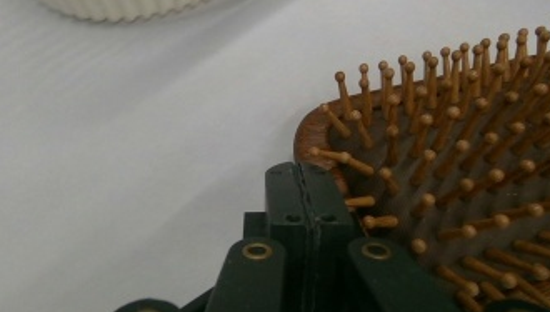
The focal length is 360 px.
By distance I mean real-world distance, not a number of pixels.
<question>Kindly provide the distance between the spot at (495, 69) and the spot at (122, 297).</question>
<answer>Roughly 127 millimetres.</answer>
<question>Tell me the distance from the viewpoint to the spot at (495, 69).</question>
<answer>Roughly 103 millimetres.</answer>
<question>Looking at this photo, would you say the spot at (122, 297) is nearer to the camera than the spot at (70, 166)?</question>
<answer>Yes.</answer>
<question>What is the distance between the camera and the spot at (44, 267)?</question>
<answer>Roughly 111 millimetres.</answer>
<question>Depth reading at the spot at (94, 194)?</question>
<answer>Roughly 125 millimetres.</answer>
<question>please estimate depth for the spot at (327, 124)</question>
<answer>Roughly 113 millimetres.</answer>
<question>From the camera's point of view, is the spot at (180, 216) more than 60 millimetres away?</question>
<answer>Yes.</answer>
